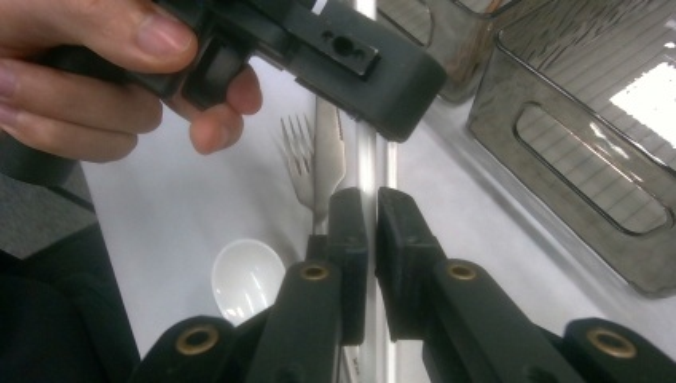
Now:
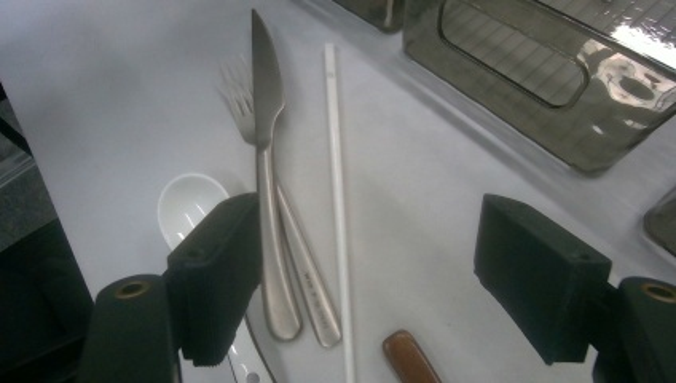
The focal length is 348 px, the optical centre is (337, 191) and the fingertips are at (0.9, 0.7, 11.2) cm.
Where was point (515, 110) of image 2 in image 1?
[576, 214]
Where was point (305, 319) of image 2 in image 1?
out of view
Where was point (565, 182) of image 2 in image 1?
[621, 299]
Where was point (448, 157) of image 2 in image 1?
[504, 251]
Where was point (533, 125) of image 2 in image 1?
[594, 232]
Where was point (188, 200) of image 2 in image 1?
[243, 266]
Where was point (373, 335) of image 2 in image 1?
out of view
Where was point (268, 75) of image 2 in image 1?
[331, 142]
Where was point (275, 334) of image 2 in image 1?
out of view
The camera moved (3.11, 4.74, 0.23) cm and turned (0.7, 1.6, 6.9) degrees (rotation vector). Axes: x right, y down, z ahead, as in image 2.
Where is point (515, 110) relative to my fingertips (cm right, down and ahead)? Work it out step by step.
Same point in image 1: (576, 214)
Lens distortion: small
Without the rotation = (576, 214) rotated by (-0.7, -1.6, -6.9) degrees = (563, 190)
Disparity in y = 190 - 110 = 80 px
Pixels from centre = 190 - 191 = -1 px
Depth = (focal length · move down - pixels from centre · move ahead) / disparity = (348 · 4.74 - (-1) · 0.23) / 80 = (1649.52 - (-0.23)) / 80 = 1649.75 / 80 = 20.6 cm
Right of the camera = (x - centre x) · depth / focal length = (515 - 337) · 20.6 / 348 = 10.5 cm
Down from the camera = (y - centre y) · depth / focal length = (110 - 191) · 20.6 / 348 = -4.8 cm
Offset = (right, down, depth) - fingertips = (10.5, -4.8, 20.6) - (0.9, 0.7, 11.2) = (9.6, -5.5, 9.4) cm
Between the fingers? no
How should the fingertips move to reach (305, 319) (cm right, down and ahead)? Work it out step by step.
Same point in image 1: out of view, so can't triangulate
Depth ≈ 17.9 cm
Right of the camera = (x - centre x) · depth / focal length = (305 - 337) · 17.9 / 348 = -1.6 cm
Down from the camera = (y - centre y) · depth / focal length = (319 - 191) · 17.9 / 348 = 6.6 cm
Offset = (right, down, depth) - fingertips = (-1.6, 6.6, 17.9) - (0.9, 0.7, 11.2) = (-2.5, 5.9, 6.7) cm
Between the fingers? no
